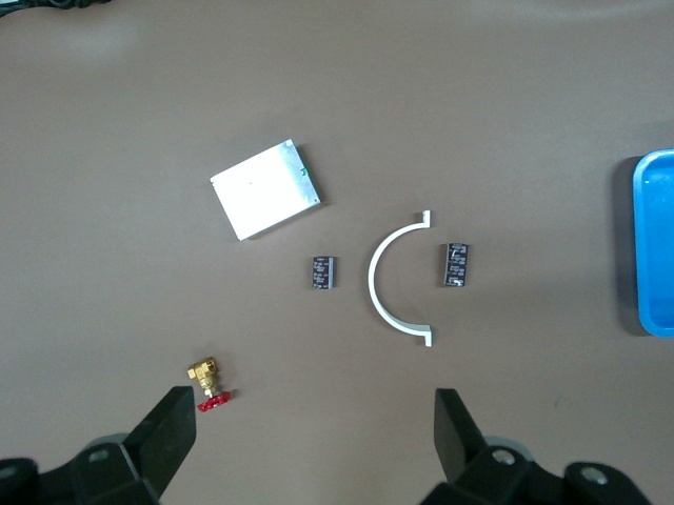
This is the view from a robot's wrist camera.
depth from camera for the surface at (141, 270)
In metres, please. 0.638 m
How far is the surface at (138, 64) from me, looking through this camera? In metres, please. 0.611 m
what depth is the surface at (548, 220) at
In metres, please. 0.600 m
